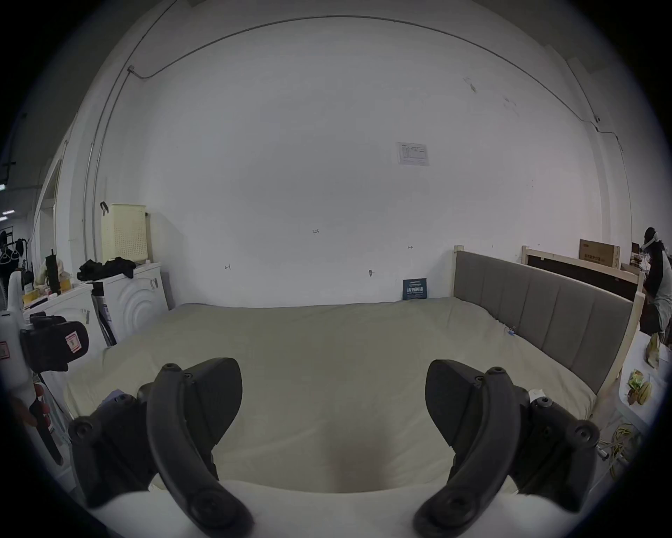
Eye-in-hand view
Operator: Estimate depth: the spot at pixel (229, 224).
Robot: 1203 mm
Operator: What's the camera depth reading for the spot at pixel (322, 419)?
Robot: 411 mm
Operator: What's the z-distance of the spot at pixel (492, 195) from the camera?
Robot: 1163 mm
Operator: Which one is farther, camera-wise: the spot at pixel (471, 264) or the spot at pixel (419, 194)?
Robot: the spot at pixel (419, 194)
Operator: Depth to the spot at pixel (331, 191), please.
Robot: 1173 mm
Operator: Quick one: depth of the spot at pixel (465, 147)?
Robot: 1098 mm
